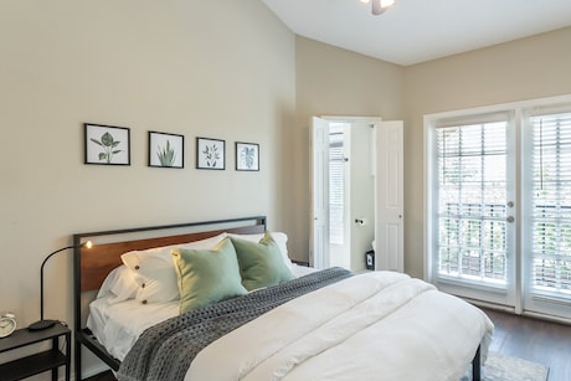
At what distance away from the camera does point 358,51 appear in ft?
14.1

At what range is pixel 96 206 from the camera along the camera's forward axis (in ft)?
8.88

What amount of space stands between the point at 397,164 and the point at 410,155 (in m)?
0.28

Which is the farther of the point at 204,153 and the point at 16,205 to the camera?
the point at 204,153

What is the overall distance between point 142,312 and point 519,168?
3.70 m

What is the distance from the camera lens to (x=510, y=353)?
2790mm

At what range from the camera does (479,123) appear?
388 cm

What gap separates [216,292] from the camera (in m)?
2.29

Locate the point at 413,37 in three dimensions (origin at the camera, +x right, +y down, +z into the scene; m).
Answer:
(1.40, -1.66, 3.76)

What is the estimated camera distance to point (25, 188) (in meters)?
2.41

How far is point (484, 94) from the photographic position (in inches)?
150

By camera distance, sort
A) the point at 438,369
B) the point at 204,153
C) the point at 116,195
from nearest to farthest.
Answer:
the point at 438,369, the point at 116,195, the point at 204,153

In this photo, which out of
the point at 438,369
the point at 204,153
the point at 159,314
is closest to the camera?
the point at 438,369

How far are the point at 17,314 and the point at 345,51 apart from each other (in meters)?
3.94

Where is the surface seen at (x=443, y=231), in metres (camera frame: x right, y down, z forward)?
(1.94, 0.50, 4.22)

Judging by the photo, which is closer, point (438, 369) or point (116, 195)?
point (438, 369)

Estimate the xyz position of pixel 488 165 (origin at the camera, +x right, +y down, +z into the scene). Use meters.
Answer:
(2.27, -0.28, 3.82)

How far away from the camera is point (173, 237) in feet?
9.97

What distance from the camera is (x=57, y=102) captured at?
2.53 metres

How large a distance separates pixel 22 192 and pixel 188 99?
54.8 inches

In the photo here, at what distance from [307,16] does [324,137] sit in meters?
1.30

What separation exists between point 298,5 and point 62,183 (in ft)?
8.78

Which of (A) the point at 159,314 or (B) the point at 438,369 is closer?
(B) the point at 438,369
